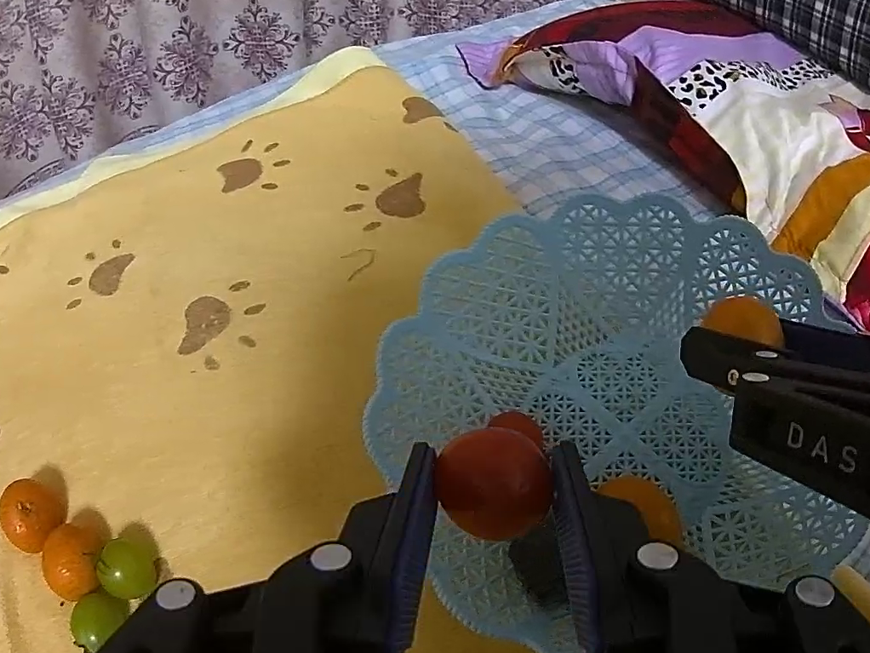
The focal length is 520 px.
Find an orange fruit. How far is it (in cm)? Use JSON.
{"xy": [71, 547], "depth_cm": 16.2}
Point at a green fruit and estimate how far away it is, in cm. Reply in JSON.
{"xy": [128, 570], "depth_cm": 16.7}
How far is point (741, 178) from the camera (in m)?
0.33
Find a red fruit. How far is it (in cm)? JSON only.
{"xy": [492, 482], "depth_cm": 10.9}
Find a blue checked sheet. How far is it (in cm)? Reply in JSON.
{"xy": [553, 147], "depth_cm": 42.3}
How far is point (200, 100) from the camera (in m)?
0.65
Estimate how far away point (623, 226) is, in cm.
26.1
